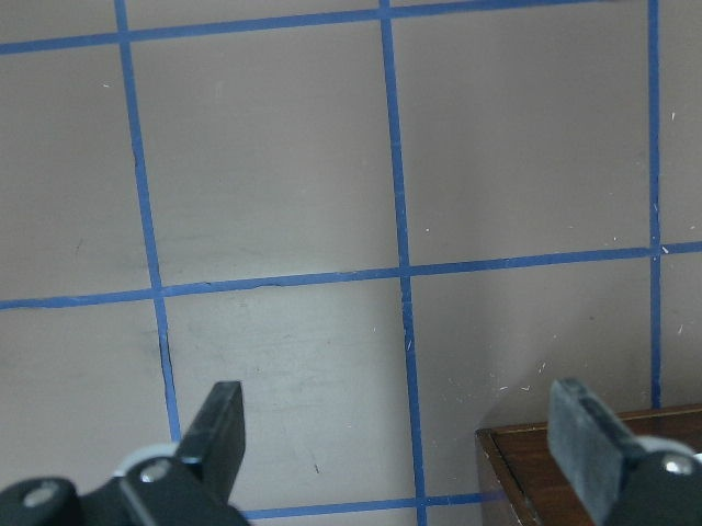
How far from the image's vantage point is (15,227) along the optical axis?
0.480m

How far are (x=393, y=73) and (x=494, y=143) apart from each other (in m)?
0.112

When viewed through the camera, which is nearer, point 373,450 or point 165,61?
point 165,61

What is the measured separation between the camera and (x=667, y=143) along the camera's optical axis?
1.552 feet

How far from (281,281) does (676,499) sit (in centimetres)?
42.0

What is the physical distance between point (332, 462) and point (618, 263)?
33.6 cm

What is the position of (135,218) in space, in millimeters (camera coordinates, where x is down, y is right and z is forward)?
(-40, -209, 479)

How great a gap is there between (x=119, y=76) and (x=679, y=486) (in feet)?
1.666

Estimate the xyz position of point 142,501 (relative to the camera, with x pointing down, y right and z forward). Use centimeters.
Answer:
(4.2, -3.8, 8.9)

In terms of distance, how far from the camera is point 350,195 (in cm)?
47.7

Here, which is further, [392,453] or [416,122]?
[392,453]

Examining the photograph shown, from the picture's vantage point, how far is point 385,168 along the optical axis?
474mm

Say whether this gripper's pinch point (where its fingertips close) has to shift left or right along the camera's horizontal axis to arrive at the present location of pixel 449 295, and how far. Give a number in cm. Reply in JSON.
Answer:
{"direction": "right", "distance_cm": 7.4}

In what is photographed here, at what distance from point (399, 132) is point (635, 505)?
42.1 cm

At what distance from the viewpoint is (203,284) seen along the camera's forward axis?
0.486 m

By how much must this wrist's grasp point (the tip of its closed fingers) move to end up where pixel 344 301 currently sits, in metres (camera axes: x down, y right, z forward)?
(0.000, -0.025, 0.329)

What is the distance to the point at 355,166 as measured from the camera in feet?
1.554

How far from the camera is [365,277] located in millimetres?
486

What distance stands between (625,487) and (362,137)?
41.1 centimetres

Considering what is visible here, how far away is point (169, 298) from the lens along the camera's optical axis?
19.20 inches

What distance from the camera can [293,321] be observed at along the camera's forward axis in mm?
491

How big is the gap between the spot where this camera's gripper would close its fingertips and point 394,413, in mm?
360

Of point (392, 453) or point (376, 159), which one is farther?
point (392, 453)

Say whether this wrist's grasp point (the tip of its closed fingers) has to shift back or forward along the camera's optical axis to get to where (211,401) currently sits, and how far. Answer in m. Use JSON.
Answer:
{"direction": "back", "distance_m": 0.028}

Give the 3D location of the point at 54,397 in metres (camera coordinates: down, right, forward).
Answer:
(0.132, -0.298, 0.499)
